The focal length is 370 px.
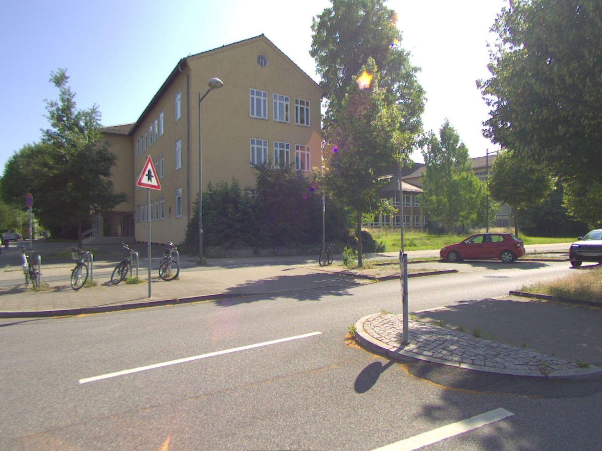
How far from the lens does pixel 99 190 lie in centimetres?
2376

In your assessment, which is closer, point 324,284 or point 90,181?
point 324,284

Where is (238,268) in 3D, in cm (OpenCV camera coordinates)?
(-235, 153, 1373)

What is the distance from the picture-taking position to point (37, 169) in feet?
68.4

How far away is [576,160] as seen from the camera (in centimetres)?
806

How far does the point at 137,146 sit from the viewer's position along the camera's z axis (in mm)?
40337

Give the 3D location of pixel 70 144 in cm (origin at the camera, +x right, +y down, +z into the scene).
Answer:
(-1394, -470, 2187)

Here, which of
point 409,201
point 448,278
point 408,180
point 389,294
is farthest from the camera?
point 408,180

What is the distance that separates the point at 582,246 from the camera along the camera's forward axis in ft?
50.8

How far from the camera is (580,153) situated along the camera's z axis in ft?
25.9

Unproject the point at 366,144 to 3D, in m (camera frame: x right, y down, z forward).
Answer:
(2.28, -2.72, 13.15)

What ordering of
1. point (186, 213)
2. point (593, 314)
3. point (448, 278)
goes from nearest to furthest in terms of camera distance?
point (593, 314)
point (448, 278)
point (186, 213)

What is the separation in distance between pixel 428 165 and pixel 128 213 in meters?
38.4

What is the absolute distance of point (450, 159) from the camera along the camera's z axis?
48.6m

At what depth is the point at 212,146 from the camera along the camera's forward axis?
25783 mm

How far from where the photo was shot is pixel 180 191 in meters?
26.9

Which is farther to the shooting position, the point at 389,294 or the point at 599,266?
the point at 599,266

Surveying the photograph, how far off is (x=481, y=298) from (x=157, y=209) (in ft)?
101

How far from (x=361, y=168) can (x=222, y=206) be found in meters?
9.88

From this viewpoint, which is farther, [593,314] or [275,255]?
[275,255]

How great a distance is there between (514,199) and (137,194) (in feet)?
119

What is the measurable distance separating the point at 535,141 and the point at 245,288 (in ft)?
24.4

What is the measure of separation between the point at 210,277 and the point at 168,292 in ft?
8.55
